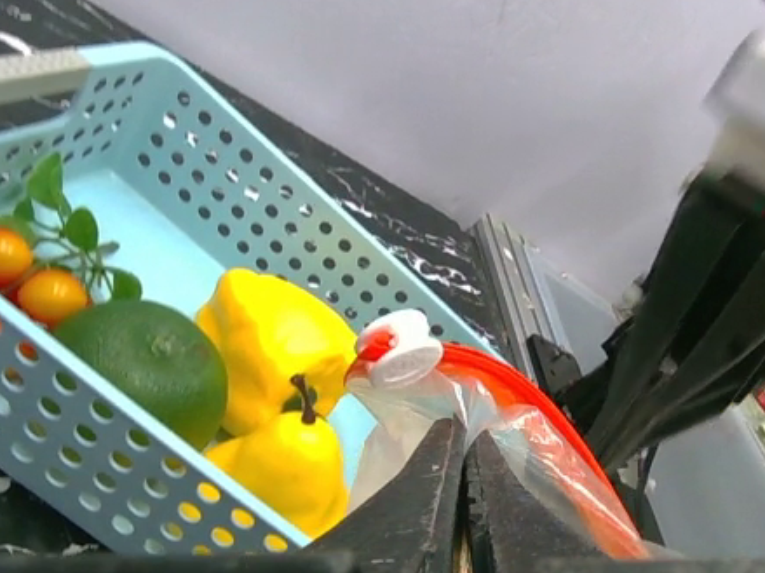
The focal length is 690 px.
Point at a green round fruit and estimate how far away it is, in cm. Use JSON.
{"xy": [143, 345], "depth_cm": 26.9}
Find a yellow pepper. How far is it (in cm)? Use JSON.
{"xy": [270, 331], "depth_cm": 32.3}
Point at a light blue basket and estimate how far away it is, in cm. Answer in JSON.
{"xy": [182, 183], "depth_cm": 40.2}
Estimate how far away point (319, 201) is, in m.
0.39
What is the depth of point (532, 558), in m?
0.08
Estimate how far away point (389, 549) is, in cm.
8.0
